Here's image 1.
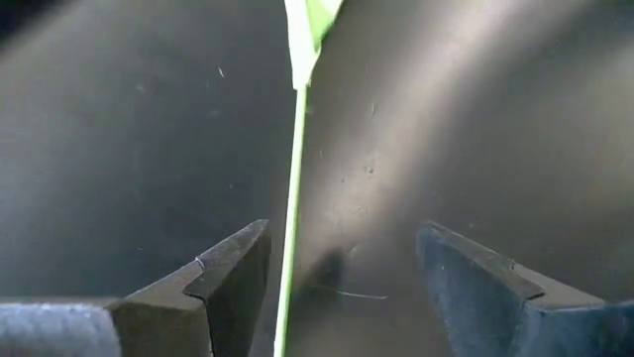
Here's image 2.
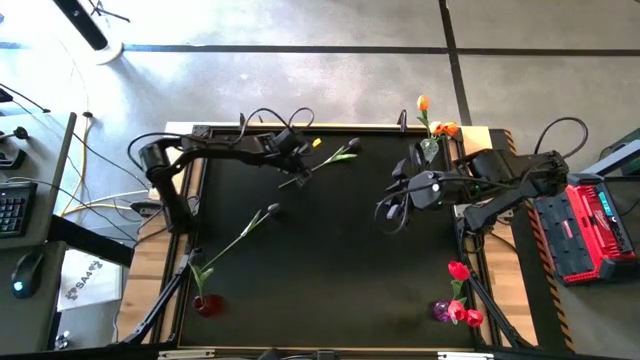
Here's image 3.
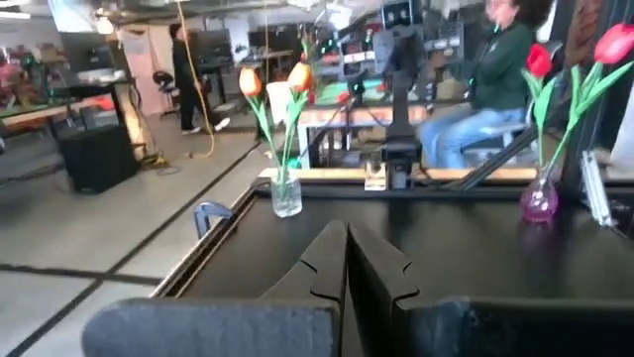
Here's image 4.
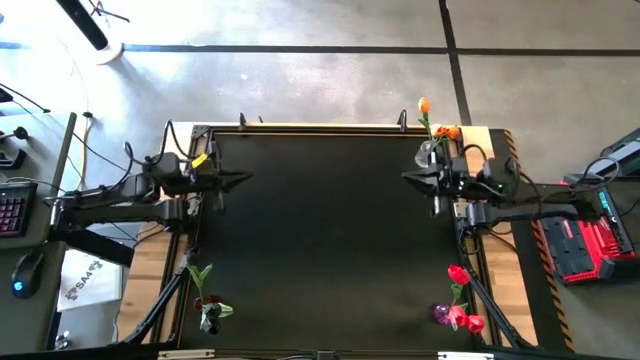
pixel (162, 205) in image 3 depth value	289.7 centimeters
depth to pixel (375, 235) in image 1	15.6 centimeters
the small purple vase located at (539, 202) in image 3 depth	60.4 centimeters
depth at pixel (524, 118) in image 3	190.4 centimeters
